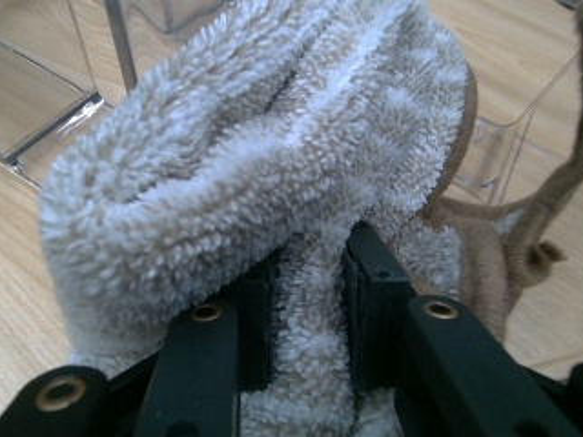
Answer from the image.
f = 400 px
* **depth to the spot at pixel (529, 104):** 21 centimetres
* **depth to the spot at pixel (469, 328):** 6 centimetres
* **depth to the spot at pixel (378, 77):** 9 centimetres
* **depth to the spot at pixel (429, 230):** 11 centimetres
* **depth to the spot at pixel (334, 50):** 9 centimetres
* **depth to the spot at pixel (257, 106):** 8 centimetres
